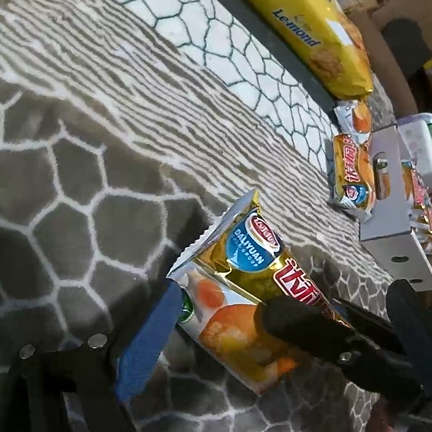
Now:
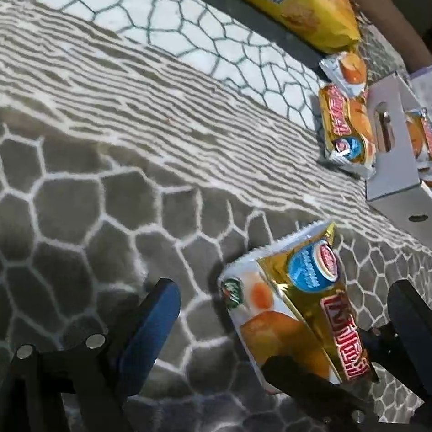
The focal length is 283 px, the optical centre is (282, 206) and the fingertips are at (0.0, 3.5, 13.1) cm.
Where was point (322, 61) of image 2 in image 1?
[338, 108]
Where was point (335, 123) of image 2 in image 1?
[347, 170]
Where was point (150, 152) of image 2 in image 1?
[207, 181]
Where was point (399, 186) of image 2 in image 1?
[392, 231]
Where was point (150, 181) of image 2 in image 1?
[206, 210]
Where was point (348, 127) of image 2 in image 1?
[357, 176]
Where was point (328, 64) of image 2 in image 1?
[342, 111]
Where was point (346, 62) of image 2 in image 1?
[357, 111]
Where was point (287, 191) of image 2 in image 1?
[306, 228]
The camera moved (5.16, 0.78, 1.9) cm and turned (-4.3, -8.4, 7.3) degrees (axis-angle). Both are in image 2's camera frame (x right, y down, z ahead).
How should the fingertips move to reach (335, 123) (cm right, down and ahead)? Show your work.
Match in image 1: (347, 170)
Lens distortion: small
Without the rotation = (347, 170) rotated by (4.3, 8.4, -7.3) degrees = (387, 135)
Disparity in x = 387 - 335 = 52 px
Pixels from centre = 387 - 282 = 105 px
Depth = (focal length · move right - pixels from centre · move ahead) / disparity = (283 · 5.16 - 105 · 1.9) / 52 = (1460.28 - 199.5) / 52 = 1260.78 / 52 = 24.2 cm
Right of the camera ≈ 4.7 cm
Down from the camera ≈ -7.5 cm
From the fingertips = (right, down, depth) - fingertips = (4.7, -7.5, 24.2) - (0.0, 3.5, 13.1) = (4.7, -11.0, 11.1) cm
Between the fingers? no
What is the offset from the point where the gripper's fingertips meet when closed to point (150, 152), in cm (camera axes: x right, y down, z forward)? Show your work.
Match in image 1: (207, 181)
Lens distortion: too large to triangulate
Estimated depth ≈ 14.5 cm
Right of the camera ≈ -7.4 cm
Down from the camera ≈ -3.1 cm
From the fingertips = (right, down, depth) - fingertips = (-7.4, -3.1, 14.5) - (0.0, 3.5, 13.1) = (-7.4, -6.6, 1.4) cm
Between the fingers? no
